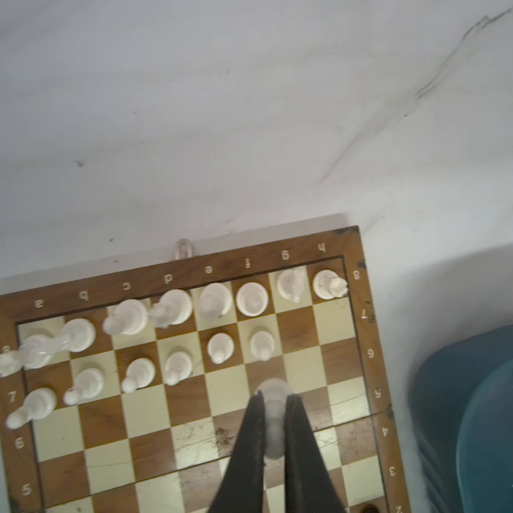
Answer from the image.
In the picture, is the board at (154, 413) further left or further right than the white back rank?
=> Left.
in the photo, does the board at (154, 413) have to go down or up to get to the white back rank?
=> Up.
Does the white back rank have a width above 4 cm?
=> No.
